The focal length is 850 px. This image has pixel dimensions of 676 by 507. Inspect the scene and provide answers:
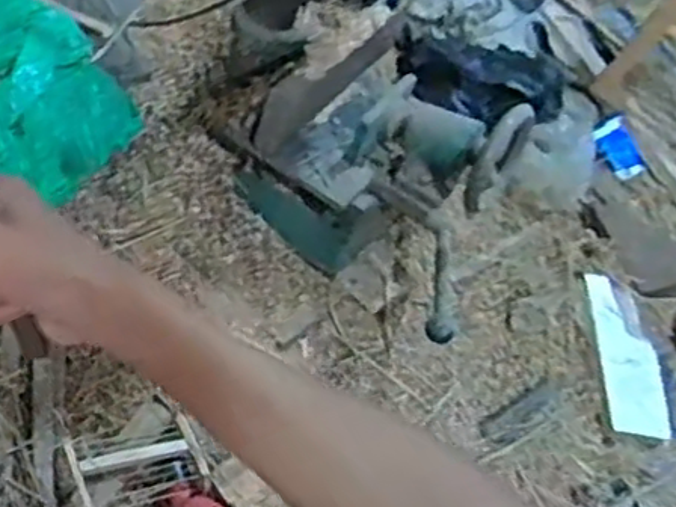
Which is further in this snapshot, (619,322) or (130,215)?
(619,322)

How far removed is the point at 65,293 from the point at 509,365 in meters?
0.85

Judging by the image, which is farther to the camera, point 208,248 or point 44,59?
point 208,248

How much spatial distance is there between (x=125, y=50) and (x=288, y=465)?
2.829 ft

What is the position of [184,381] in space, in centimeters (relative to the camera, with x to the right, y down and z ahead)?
(-7.2, 6.0, 39.1)

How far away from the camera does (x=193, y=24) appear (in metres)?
1.27

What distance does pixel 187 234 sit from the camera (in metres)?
1.05

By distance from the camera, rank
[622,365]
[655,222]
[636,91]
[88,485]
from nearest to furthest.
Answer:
[88,485] < [622,365] < [655,222] < [636,91]

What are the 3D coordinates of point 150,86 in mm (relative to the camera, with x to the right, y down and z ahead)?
(-266, -235, 1186)

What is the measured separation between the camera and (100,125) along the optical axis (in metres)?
1.00

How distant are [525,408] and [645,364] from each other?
6.34 inches

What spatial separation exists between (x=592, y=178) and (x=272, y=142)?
0.56 m

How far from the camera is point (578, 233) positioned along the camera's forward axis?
4.264ft

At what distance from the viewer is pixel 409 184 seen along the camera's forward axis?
3.291 ft

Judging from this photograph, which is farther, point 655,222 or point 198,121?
point 655,222

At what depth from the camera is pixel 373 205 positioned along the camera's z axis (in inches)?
39.14

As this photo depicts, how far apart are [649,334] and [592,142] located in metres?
0.28

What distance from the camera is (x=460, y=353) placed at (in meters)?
1.13

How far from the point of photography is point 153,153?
1097 mm

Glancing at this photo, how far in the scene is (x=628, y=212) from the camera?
4.568 ft

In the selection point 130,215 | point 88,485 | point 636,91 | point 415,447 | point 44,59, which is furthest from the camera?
point 636,91

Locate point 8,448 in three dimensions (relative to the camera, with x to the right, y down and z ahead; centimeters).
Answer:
(-33.5, 20.0, 80.8)

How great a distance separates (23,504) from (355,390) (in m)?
0.42
